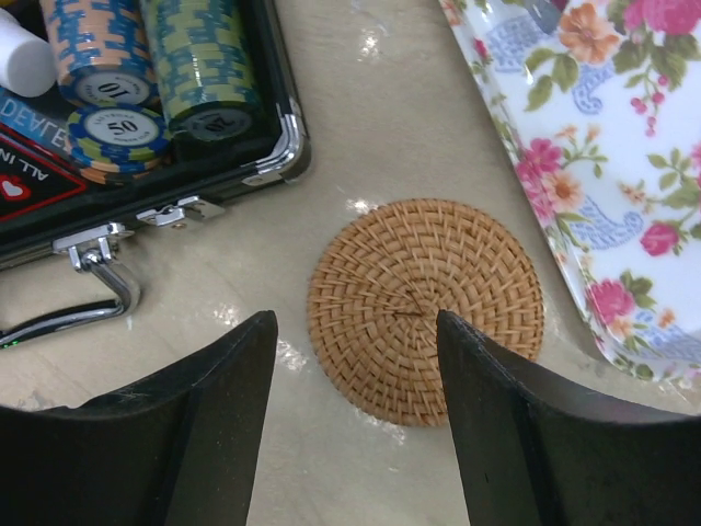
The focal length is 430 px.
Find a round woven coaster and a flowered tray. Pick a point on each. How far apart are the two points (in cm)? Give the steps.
Round woven coaster: pixel (414, 258), depth ≈ 18.4 cm
Flowered tray: pixel (593, 93), depth ≈ 17.4 cm
Difference in the image plane ≈ 9.8 cm
Depth difference = 18.4 - 17.4 = 1.0 cm
Straight-line distance = √(difference in the image plane² + depth difference²) = √(9.8² + 1.0²) = 9.9 cm
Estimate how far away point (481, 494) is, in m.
0.097
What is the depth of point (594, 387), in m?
0.175
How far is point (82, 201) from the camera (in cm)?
17.4
